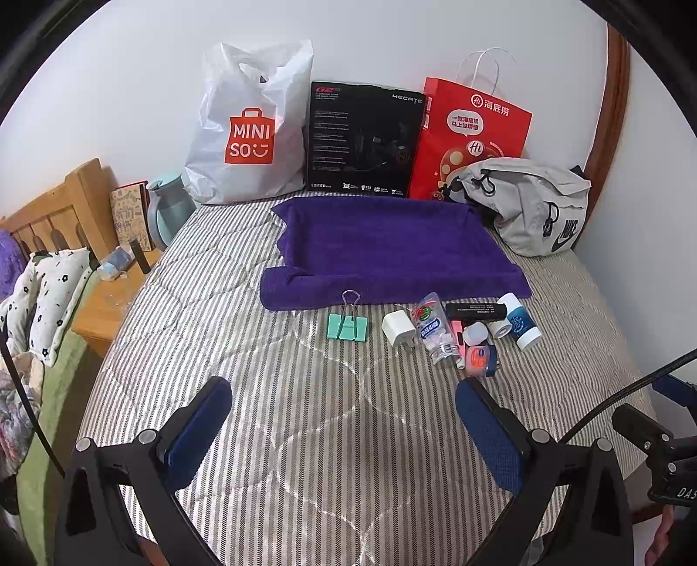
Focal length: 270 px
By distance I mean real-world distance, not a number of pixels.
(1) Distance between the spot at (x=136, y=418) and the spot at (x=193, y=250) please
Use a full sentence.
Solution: Taking depth into account, the spot at (x=136, y=418) and the spot at (x=193, y=250) are 27.5 cm apart.
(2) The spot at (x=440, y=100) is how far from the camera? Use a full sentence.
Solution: The spot at (x=440, y=100) appears at a camera distance of 35.1 cm.
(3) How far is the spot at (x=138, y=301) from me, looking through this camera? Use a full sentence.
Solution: In camera coordinates, the spot at (x=138, y=301) has a depth of 29.9 cm.
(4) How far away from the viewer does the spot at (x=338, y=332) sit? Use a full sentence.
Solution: The spot at (x=338, y=332) sits 28.5 cm from the camera.
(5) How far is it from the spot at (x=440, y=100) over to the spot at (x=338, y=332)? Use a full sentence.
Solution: The vector from the spot at (x=440, y=100) to the spot at (x=338, y=332) has a length of 43.3 cm.
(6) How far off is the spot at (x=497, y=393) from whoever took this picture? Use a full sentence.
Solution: The spot at (x=497, y=393) has a depth from the camera of 24.9 cm.
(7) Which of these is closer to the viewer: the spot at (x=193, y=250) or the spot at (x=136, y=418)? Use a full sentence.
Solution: Of the two, the spot at (x=193, y=250) and the spot at (x=136, y=418), the one nearest the camera is the spot at (x=136, y=418).
